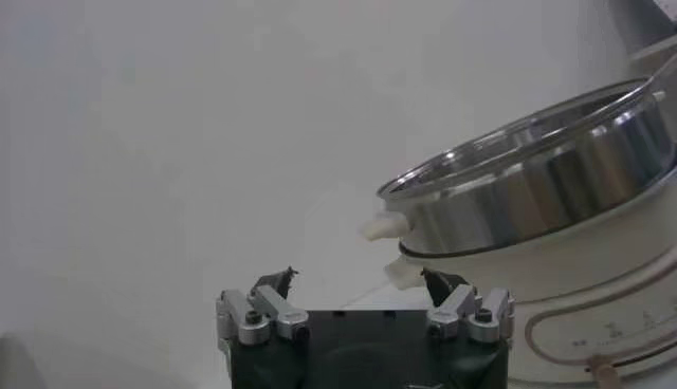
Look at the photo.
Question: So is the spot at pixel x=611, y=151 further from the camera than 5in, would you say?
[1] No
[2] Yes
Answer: 2

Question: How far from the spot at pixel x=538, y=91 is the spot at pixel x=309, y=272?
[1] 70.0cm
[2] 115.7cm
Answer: 1

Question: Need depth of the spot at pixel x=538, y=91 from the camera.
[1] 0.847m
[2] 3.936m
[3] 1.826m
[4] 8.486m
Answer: 1

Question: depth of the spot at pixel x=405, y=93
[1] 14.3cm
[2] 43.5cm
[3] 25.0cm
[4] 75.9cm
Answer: 4

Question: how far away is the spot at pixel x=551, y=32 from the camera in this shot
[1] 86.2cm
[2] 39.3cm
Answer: 1

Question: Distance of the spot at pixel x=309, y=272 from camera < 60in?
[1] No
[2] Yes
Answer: 2

